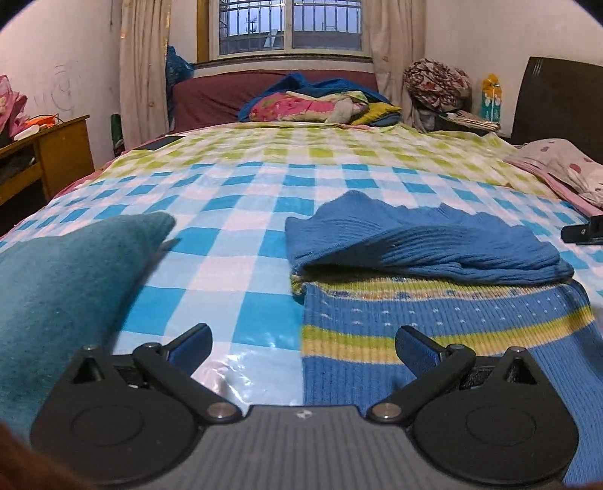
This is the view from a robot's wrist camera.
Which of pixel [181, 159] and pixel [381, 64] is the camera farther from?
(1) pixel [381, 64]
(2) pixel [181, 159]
(1)
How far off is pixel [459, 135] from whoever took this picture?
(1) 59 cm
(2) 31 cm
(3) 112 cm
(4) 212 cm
(3)
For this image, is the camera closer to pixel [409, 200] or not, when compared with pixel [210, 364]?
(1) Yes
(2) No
(2)
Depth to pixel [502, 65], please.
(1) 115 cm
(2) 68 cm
(1)
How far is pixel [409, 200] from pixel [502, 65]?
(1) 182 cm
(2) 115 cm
(1)
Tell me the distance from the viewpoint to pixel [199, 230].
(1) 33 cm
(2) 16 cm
(1)
